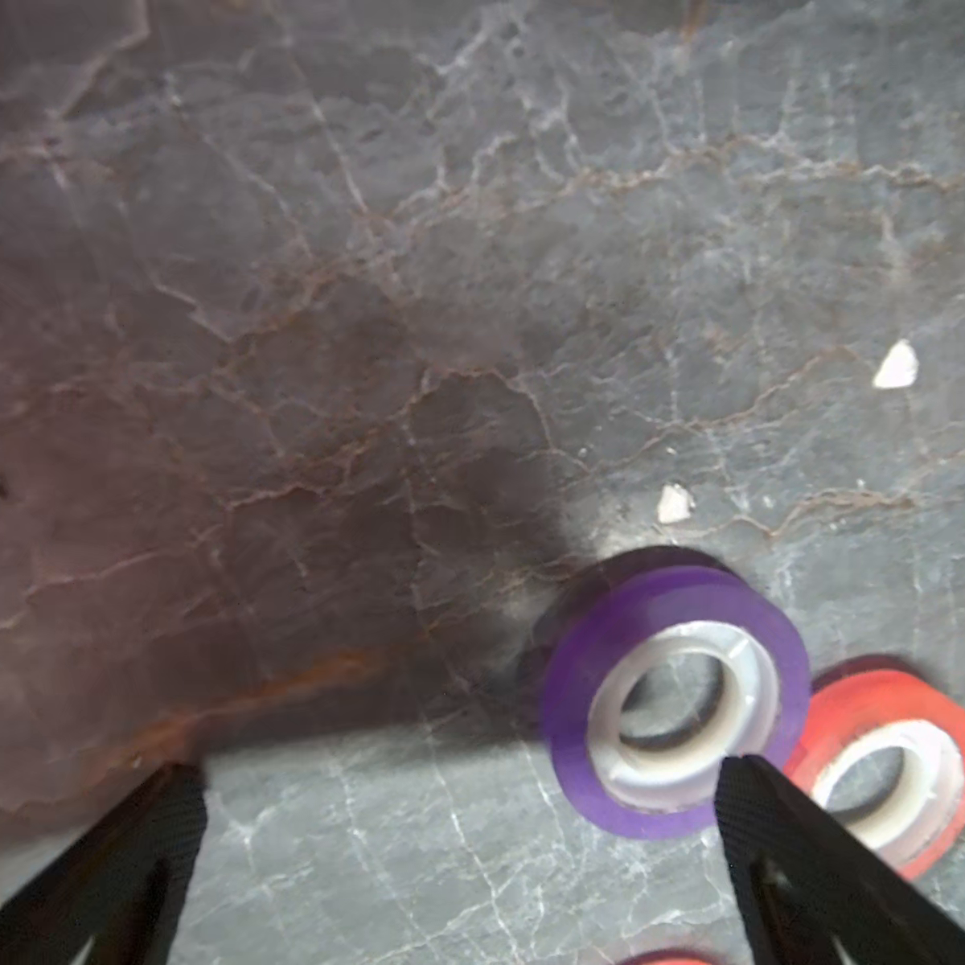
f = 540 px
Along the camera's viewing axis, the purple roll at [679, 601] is 0.099 metres out.
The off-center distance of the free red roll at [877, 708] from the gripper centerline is 0.088 metres to the right.
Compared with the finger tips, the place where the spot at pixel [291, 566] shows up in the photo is higher.
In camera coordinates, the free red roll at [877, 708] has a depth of 0.114 metres.
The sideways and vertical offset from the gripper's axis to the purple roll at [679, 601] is 0.040 metres to the right and 0.024 metres up.
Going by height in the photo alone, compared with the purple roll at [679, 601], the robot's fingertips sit lower.
